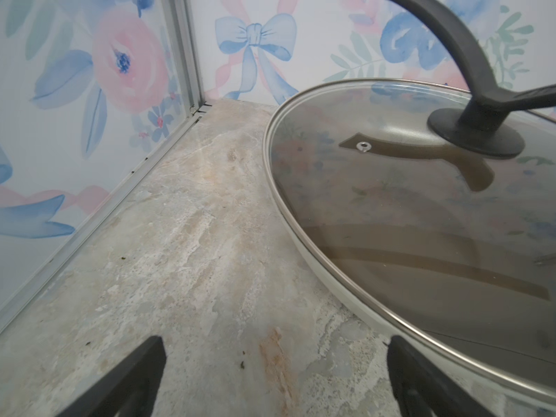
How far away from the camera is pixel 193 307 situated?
0.190 meters

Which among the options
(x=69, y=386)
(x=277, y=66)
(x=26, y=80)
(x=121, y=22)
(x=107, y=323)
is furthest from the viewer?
(x=277, y=66)

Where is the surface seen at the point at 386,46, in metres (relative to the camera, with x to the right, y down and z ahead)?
(0.174, -0.243, 0.380)

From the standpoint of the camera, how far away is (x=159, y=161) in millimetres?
316

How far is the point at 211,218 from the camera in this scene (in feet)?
0.836

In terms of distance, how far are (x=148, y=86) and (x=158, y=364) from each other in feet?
1.355

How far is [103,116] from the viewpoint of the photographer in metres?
0.308

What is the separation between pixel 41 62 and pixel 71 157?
0.300 ft

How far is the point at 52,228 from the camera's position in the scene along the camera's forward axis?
0.869ft

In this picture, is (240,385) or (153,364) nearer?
(153,364)

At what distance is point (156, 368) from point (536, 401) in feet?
0.507

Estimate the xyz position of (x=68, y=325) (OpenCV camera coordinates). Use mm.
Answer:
(-162, 85, 178)

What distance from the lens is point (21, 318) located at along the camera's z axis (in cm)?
17.9

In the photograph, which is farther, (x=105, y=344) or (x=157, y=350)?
(x=105, y=344)

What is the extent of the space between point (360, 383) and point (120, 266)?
21.9 centimetres

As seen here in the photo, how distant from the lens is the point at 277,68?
429 mm

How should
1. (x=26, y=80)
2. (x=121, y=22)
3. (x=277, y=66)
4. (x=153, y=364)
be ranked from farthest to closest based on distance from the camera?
(x=277, y=66), (x=121, y=22), (x=26, y=80), (x=153, y=364)

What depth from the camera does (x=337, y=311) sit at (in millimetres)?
193

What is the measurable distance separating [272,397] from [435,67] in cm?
48.2

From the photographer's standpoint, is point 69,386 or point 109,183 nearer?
point 69,386

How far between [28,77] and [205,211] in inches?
7.95

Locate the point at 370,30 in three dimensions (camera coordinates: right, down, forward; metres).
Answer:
(0.144, -0.260, 0.370)

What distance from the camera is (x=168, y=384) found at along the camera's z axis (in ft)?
0.510
